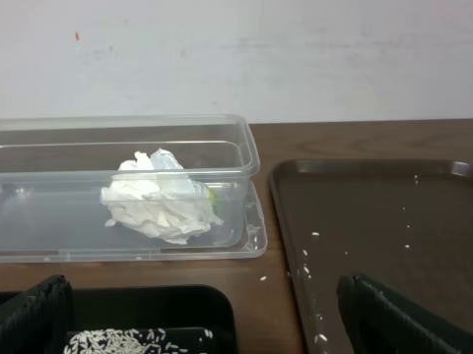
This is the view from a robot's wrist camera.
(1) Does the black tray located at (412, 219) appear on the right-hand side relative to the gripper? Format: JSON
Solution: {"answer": true}
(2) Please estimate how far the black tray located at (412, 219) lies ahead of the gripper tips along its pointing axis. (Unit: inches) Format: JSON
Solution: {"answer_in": 9.2}
